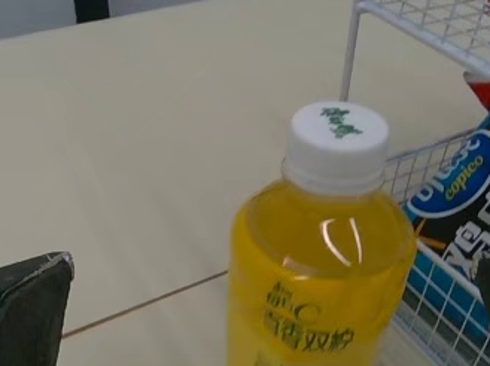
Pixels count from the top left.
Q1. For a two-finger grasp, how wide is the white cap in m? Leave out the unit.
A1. 0.028

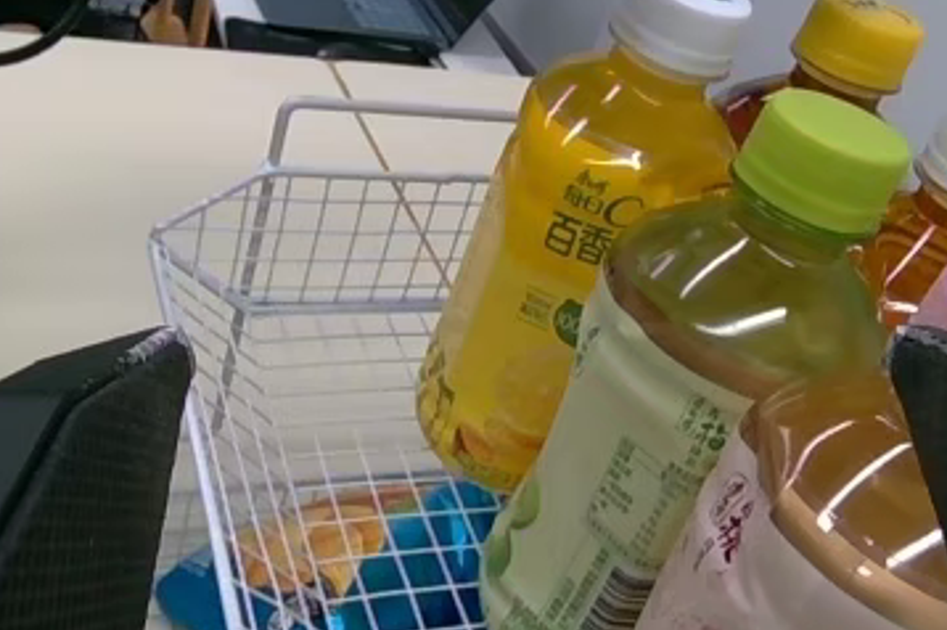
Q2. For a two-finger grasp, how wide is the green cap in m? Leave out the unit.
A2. 0.028

